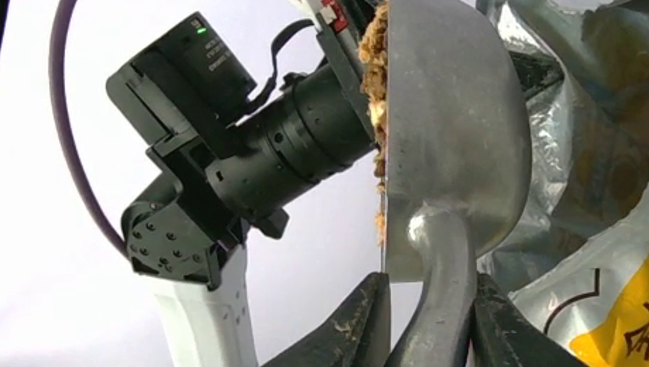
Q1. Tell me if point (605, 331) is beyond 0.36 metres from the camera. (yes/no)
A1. No

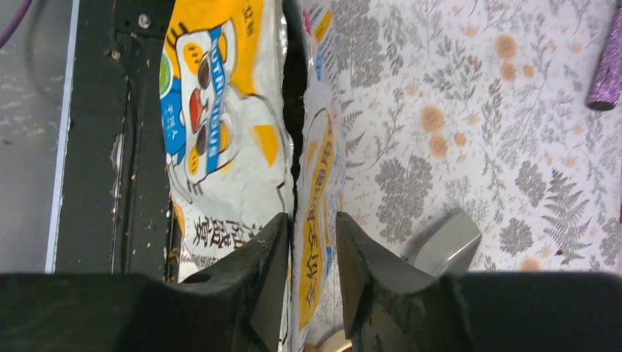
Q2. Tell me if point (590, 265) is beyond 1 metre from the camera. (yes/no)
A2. No

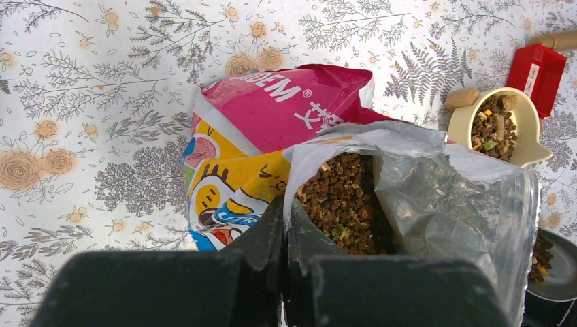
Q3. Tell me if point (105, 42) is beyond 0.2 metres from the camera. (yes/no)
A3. Yes

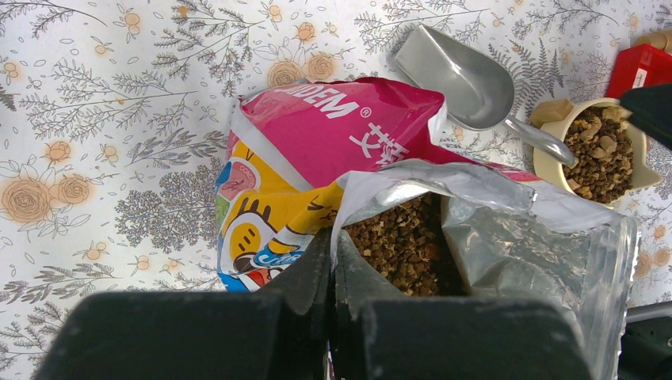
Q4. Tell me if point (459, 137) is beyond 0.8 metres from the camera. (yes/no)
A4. No

